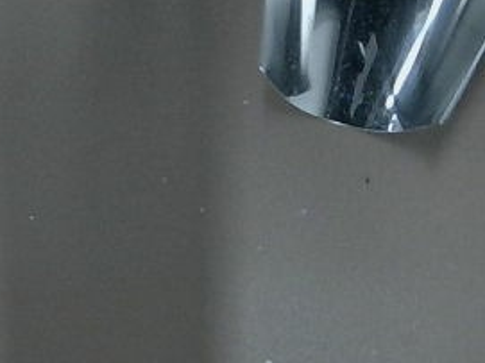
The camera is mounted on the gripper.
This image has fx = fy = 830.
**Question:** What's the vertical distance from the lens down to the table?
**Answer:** 31.8 centimeters

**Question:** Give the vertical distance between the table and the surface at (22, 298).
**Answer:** 0.0 centimeters

